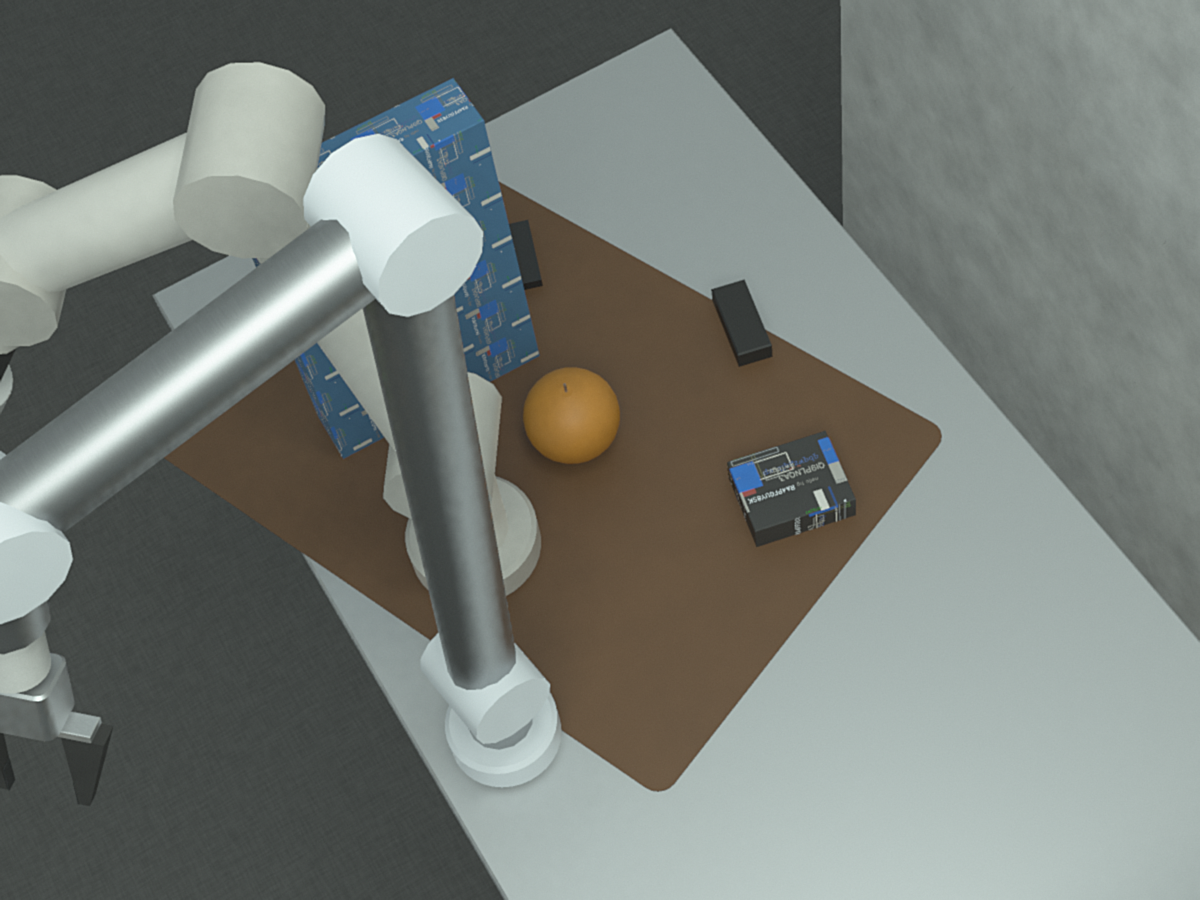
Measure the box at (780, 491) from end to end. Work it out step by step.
True size: about 9.0 cm
Endpoints: (740, 505), (843, 471)
Apparent size = sqrt((843 - 740)^2 + (505 - 471)^2) = 108 px
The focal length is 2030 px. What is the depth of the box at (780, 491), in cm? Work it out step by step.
Depth = focal length * true size / apparent size = 2030 * 9.0 / 108 = 169.2 cm
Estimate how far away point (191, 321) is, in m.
1.084
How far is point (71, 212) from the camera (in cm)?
136.3
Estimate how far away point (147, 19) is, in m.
3.345
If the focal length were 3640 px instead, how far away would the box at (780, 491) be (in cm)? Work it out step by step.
Depth = focal length * true size / apparent size = 3640 * 9.0 / 108 = 303.3 cm
